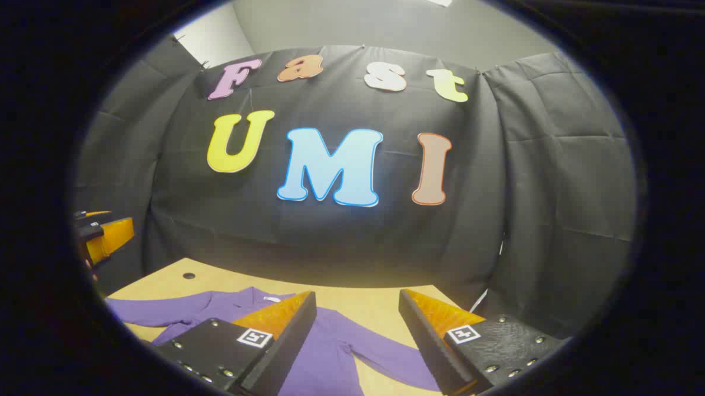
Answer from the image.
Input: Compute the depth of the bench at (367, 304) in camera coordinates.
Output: 511 mm
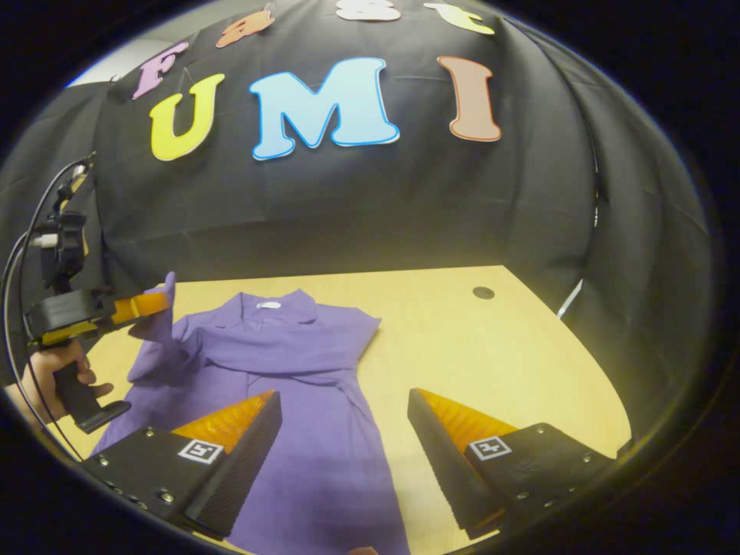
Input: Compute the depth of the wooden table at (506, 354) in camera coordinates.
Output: 351 mm
